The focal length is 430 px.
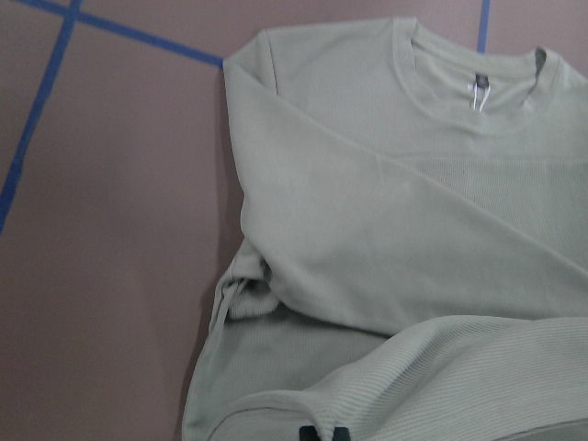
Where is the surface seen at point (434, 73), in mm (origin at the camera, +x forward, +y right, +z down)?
(450, 147, -158)

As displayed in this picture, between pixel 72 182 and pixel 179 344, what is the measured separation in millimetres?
159

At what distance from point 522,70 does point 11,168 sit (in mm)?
520

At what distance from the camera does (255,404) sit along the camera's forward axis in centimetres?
21.0

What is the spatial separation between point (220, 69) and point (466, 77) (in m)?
0.262

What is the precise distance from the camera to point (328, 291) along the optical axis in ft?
1.270

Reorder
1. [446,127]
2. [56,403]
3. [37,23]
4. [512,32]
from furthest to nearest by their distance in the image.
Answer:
[512,32], [446,127], [37,23], [56,403]

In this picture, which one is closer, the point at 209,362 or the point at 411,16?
the point at 209,362

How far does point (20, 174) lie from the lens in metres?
0.342

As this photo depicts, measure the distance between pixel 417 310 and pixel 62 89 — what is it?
1.218 ft

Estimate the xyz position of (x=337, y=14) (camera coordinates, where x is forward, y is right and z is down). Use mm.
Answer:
(435, 44, -213)

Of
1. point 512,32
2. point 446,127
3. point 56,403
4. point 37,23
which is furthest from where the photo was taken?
point 512,32

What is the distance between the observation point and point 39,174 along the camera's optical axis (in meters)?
0.345

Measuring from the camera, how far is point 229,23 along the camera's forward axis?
40.5 cm

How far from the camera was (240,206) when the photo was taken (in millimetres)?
380

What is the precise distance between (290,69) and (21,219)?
26.8cm

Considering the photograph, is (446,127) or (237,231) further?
(446,127)

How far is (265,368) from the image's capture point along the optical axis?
36.3 cm

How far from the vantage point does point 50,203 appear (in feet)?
1.129

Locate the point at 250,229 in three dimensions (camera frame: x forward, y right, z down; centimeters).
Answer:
(37.8, -3.9, 0.6)

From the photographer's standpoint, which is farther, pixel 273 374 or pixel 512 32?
pixel 512 32

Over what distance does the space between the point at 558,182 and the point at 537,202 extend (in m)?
0.039

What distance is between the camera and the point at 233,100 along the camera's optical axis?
1.293 ft
